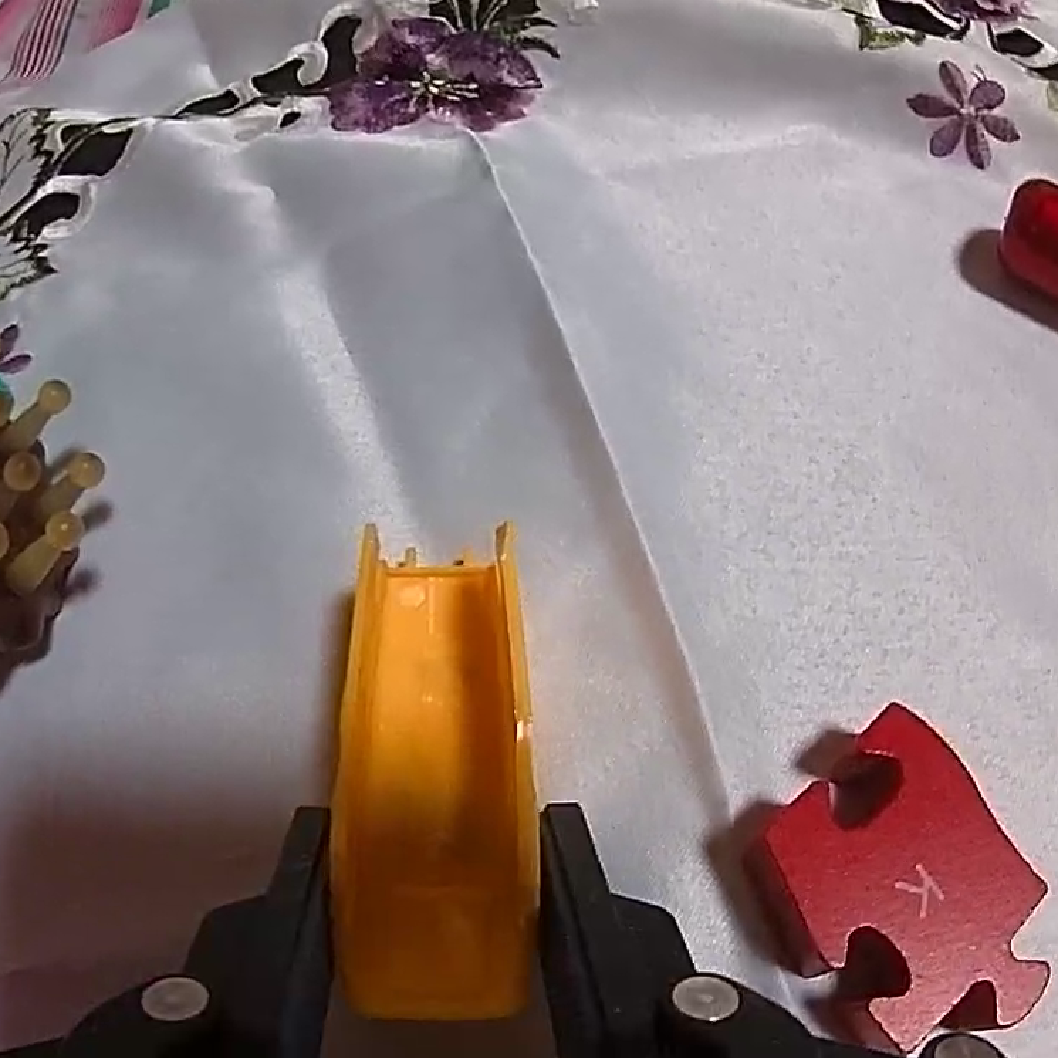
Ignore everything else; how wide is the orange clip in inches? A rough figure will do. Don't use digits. one inch
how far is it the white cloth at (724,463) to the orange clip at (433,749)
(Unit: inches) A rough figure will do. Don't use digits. three inches
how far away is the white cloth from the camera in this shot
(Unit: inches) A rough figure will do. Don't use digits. six inches
